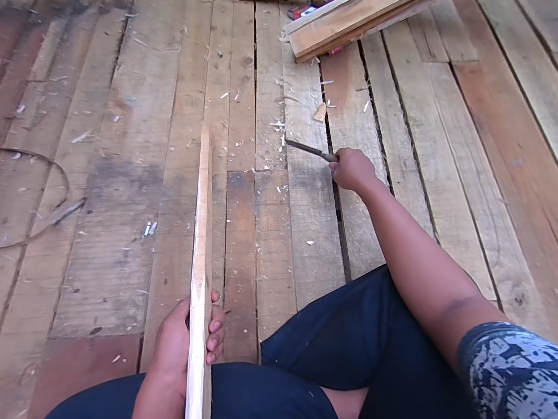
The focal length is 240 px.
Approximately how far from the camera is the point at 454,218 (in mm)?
581

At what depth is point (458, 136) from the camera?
664mm

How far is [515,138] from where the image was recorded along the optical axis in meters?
0.669

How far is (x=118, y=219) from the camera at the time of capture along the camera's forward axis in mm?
596

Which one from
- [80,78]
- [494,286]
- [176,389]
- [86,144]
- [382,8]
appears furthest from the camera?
[80,78]

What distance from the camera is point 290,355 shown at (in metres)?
0.441

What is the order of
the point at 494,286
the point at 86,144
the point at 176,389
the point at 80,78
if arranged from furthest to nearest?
the point at 80,78 → the point at 86,144 → the point at 494,286 → the point at 176,389

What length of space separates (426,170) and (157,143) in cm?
73.7

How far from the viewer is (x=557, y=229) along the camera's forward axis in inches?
23.34

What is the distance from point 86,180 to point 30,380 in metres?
0.455

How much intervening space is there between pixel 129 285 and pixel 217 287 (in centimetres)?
20.7

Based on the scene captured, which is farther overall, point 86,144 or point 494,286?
point 86,144

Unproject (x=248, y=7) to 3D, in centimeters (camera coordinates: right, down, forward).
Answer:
(-11.0, -73.1, 86.6)

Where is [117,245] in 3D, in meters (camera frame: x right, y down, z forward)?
(-0.389, 0.086, 0.575)

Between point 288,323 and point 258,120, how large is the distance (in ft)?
1.756

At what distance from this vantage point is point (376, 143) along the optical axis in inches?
26.44

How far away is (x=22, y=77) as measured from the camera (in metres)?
0.749

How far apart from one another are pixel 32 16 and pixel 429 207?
4.805ft

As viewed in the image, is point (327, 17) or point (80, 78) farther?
point (80, 78)

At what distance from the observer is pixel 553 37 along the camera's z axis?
791 millimetres

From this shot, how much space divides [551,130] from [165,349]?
1.056 m

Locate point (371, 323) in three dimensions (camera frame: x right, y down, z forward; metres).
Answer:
(0.149, 0.185, 0.388)
